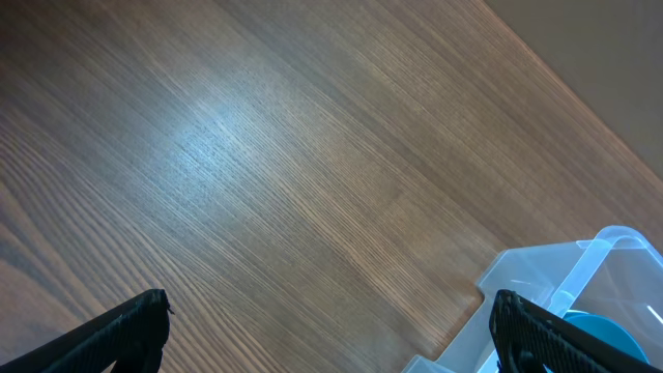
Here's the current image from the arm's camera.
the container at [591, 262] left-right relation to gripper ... right
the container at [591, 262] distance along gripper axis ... 0.137 metres
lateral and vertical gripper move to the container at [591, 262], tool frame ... right by 0.202 metres and down by 0.095 metres
